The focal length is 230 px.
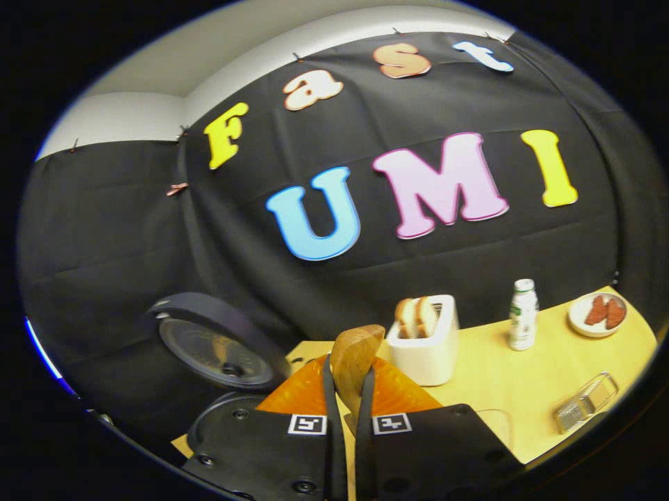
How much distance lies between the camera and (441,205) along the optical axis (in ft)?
2.013

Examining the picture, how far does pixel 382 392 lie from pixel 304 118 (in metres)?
0.899

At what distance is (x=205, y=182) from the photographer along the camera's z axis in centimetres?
90.3

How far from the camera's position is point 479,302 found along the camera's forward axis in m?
0.614

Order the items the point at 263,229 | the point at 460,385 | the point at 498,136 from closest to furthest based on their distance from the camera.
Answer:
the point at 460,385, the point at 498,136, the point at 263,229

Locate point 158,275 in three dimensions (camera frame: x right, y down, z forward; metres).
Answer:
(-0.804, 0.119, 0.788)

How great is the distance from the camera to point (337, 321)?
2.648ft

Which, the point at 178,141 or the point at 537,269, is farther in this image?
the point at 178,141

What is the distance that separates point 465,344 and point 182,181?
4.671 feet

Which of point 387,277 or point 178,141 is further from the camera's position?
point 178,141

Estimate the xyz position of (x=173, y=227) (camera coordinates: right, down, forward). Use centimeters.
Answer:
(-71.7, -11.8, 81.3)

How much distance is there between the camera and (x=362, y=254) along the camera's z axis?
729mm

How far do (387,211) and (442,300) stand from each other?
344mm

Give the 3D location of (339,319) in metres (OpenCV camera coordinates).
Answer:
(0.017, 0.289, 0.801)

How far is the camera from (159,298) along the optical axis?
2.609 feet

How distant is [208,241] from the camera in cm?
86.1

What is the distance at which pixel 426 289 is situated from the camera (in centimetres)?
67.6

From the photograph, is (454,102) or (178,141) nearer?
(454,102)

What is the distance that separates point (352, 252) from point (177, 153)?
1.129 m

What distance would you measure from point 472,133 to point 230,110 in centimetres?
102.6

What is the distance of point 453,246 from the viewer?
62.2 cm

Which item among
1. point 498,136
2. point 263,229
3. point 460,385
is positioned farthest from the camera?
point 263,229

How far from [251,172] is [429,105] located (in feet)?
2.350
